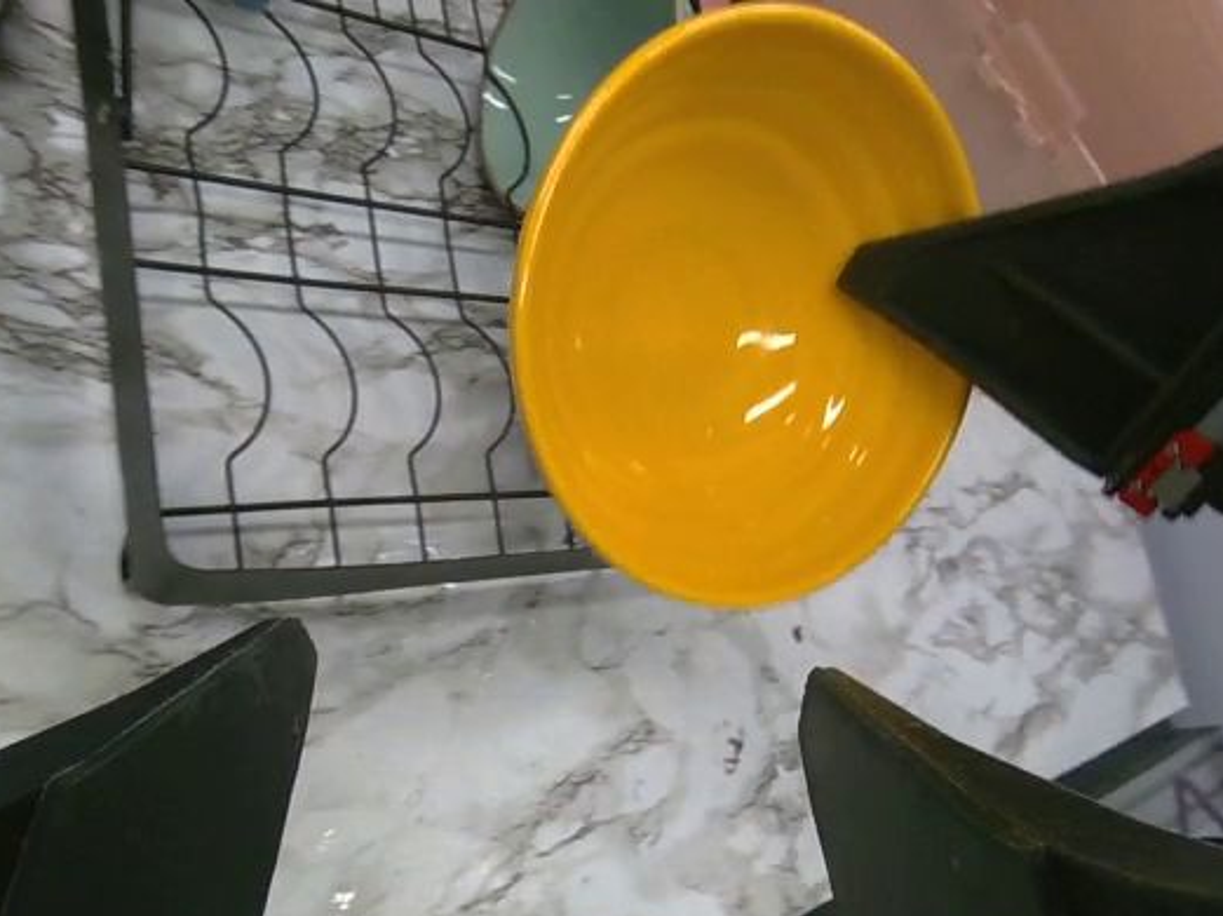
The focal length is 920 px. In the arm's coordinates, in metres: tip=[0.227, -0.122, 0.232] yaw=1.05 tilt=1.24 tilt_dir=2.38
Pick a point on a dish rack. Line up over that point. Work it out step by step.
Dish rack: pixel (308, 247)
Where the gripper would land: (210, 774)
Offset right in the picture ≈ 0.015 m
Offset up in the picture ≈ 0.217 m
Picture right, in the arm's axes = (cos(yaw), sin(yaw)) = (cos(1.05), sin(1.05)) = (0.498, 0.867)
Picture up, in the arm's axes = (-sin(yaw), cos(yaw)) = (-0.867, 0.498)
Move = offset right * picture right + offset up * picture up = 0.015 * (0.498, 0.867) + 0.217 * (-0.867, 0.498) = (-0.181, 0.121) m
New position = tip + move = (0.227, -0.122) + (-0.181, 0.121) = (0.046, -0.001) m
Length of the move = sqrt((-0.181)^2 + 0.121^2) = 0.218 m
Lined up already (within 0.02 m)? 0.218 >= 0.02, so no
